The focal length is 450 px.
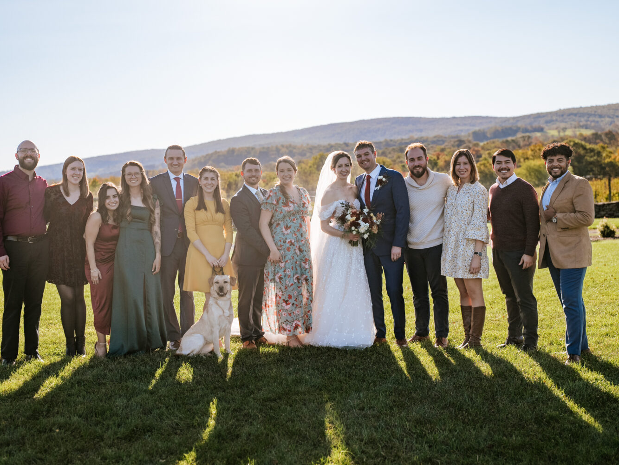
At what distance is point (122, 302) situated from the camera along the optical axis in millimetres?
5468

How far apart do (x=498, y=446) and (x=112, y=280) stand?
4.47 meters

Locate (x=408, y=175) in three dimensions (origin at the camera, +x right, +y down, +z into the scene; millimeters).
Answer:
(1277, -733, 5886)

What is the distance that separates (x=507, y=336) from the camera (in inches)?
248

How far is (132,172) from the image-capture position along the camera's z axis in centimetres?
546

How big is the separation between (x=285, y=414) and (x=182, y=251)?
2832 mm

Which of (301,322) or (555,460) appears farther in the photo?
(301,322)

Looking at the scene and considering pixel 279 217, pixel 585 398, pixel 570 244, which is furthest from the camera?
pixel 279 217

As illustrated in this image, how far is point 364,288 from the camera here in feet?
19.0

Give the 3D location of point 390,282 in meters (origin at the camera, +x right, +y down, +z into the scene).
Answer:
(1.01, 0.63, 5.71)

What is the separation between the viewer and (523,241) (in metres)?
5.37

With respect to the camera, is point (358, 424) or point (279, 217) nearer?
point (358, 424)

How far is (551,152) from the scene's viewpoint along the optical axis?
16.3 ft

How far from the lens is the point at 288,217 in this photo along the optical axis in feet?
19.0

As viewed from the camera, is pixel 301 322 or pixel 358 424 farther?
pixel 301 322

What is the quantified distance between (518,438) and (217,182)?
4.23 meters

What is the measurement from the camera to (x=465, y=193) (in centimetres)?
551

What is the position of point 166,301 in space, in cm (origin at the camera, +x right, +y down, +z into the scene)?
(-192, 92, 602)

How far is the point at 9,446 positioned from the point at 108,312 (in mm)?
2249

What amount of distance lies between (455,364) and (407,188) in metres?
2.15

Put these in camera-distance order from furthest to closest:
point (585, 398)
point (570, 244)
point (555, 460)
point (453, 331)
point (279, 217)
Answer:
point (453, 331), point (279, 217), point (570, 244), point (585, 398), point (555, 460)

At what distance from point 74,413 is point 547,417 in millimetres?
3981

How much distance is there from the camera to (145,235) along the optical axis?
555 cm
